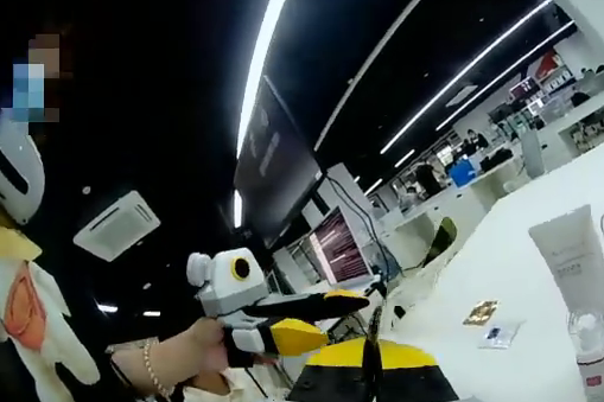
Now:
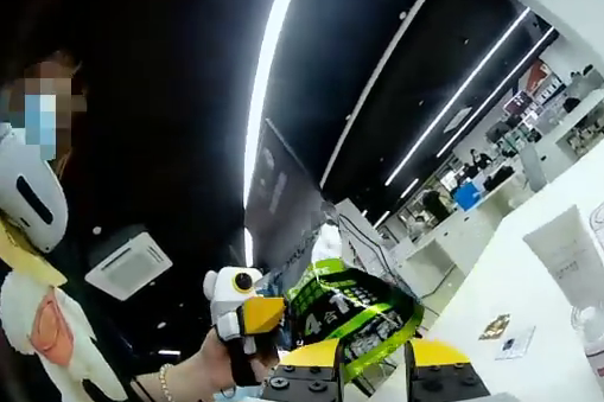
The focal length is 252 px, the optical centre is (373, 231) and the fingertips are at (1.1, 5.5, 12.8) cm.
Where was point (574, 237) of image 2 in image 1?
[583, 239]
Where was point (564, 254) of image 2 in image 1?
[569, 254]
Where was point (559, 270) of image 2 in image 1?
[560, 269]
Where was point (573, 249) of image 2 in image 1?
[580, 251]
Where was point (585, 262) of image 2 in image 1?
[589, 267]
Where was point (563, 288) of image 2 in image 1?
[561, 289]
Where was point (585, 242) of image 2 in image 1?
[593, 246]
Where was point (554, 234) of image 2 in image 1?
[562, 231]
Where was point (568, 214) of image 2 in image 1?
[580, 213]
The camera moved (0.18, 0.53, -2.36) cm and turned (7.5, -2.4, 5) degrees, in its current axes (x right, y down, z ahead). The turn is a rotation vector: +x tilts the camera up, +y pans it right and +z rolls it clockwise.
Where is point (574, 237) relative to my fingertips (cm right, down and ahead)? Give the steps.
Match in image 1: (583, 239)
Lens distortion: too large to triangulate
Depth by eye ~ 15.9 cm
Right of the camera ~ 16.7 cm
Down from the camera ~ 0.5 cm
Offset = (right, down, depth) - fingertips = (16.7, 0.5, 15.9) - (1.1, 5.5, 12.8) = (15.6, -5.0, 3.1) cm
Between the fingers? no
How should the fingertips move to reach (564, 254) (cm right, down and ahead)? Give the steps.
Match in image 1: (569, 254)
Lens distortion: too large to triangulate
Depth by eye ~ 17.1 cm
Right of the camera ~ 16.5 cm
Down from the camera ~ 2.0 cm
Offset = (right, down, depth) - fingertips = (16.5, 2.0, 17.1) - (1.1, 5.5, 12.8) = (15.4, -3.5, 4.3) cm
Between the fingers? no
